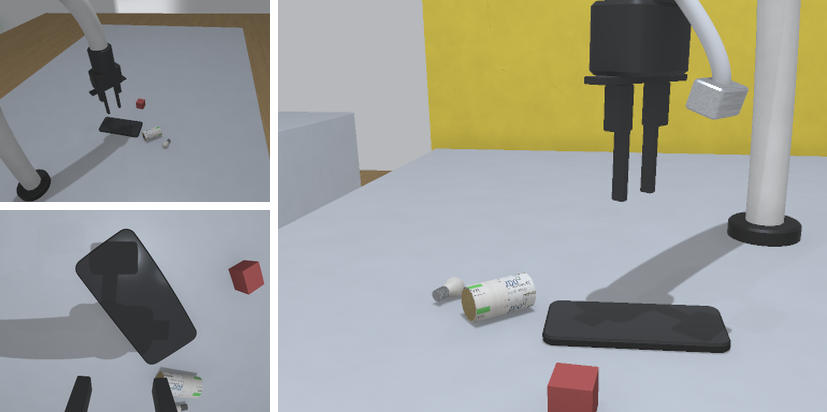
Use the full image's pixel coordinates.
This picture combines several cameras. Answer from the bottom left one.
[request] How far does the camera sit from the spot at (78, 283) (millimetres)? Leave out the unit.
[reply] 183
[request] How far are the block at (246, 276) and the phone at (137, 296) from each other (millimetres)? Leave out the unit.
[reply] 128
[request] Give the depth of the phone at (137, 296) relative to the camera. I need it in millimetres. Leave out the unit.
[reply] 184
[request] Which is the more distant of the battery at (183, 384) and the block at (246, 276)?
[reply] battery
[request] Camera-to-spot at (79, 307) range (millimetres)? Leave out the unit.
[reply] 191
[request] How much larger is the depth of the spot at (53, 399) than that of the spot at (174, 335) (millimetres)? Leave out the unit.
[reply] 31
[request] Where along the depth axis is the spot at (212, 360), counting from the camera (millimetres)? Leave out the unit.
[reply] 229
